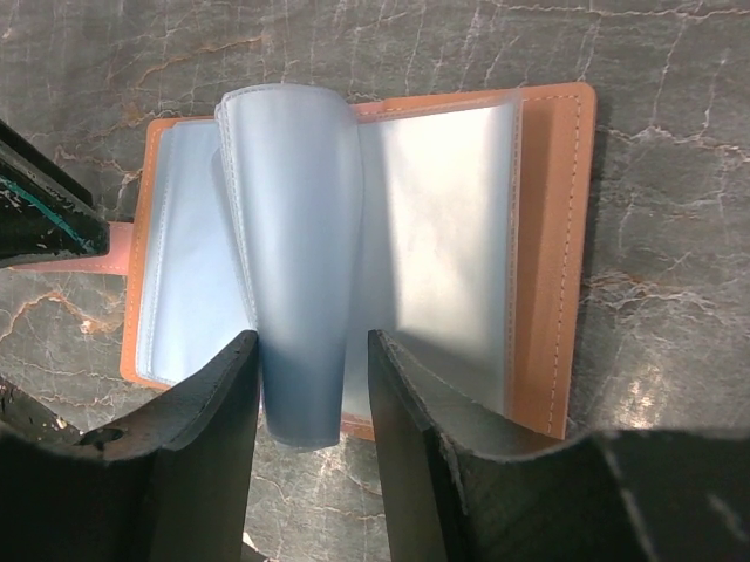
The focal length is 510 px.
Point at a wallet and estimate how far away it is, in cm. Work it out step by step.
Pixel: (340, 219)
Edge pixels: (312, 87), (313, 447)
Apparent size = √((313 − 312)² + (447 − 87)²) = 360 px
Physical size ≈ 9.7 cm
Depth = focal length × physical size ÷ apparent size = 510 × 9.7 ÷ 360 = 13.7 cm
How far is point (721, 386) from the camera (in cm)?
12.0
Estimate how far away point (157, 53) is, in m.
0.208
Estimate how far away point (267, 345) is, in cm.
13.5
